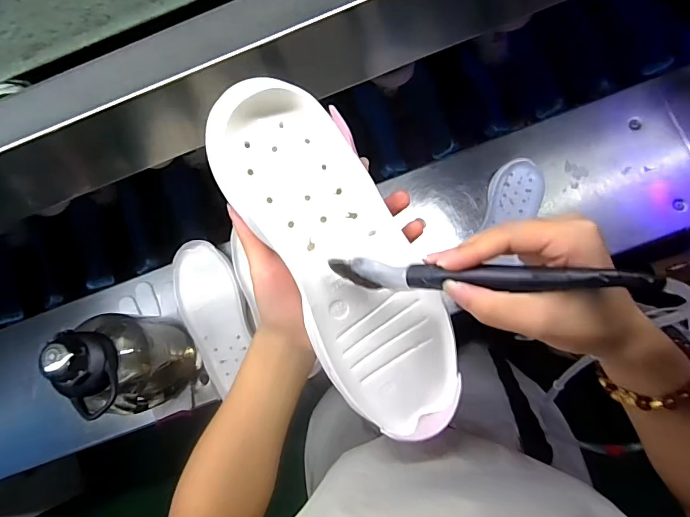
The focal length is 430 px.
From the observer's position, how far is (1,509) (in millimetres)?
893

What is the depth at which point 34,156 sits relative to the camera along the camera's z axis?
0.475m

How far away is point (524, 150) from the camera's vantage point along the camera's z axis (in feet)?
2.170

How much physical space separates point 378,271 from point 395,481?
0.475 feet

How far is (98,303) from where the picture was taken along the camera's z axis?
0.667 meters

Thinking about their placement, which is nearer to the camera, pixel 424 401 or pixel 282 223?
pixel 282 223

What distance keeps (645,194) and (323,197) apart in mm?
577

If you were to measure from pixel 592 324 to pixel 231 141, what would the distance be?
0.757 ft

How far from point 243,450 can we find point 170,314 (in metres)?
0.395

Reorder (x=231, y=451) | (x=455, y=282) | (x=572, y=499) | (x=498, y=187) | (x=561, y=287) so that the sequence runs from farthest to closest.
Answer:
(x=498, y=187) > (x=231, y=451) > (x=572, y=499) > (x=455, y=282) > (x=561, y=287)

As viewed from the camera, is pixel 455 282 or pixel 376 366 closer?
pixel 455 282

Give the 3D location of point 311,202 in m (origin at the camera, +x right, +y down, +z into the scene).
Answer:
(-0.022, -0.038, 0.293)

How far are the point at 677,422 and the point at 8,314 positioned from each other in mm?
851

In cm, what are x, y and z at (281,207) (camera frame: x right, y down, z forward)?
(-4.2, -3.4, 28.8)

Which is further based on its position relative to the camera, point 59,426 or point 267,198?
point 59,426

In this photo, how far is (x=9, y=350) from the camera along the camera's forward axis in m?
0.695

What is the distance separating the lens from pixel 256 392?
1.048 feet

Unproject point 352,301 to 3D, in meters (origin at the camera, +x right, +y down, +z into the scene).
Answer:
(0.005, 0.030, 0.308)

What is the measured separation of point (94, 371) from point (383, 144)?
0.533 metres

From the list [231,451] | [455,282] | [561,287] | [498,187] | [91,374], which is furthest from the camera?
[498,187]

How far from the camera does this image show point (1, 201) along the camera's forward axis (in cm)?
66.0

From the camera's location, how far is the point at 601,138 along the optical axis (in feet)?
2.142

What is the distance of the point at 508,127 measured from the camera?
0.713 metres
